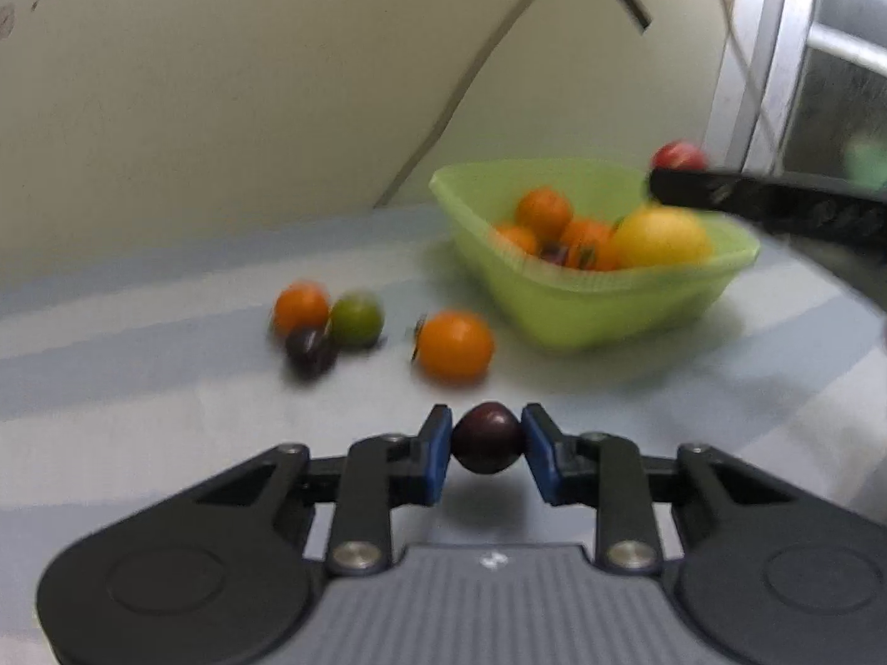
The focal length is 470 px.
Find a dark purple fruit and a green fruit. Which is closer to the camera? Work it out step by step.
Dark purple fruit: at (487, 439), depth ≈ 13.3 cm
Green fruit: at (356, 317), depth ≈ 22.0 cm
Depths: 13.3 < 22.0
Answer: dark purple fruit
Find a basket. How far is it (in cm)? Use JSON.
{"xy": [577, 316], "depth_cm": 23.1}
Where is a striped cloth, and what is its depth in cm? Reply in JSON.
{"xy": [139, 378], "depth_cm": 18.6}
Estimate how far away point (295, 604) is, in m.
0.05
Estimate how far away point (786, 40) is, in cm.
44.9
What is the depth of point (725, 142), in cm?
54.8
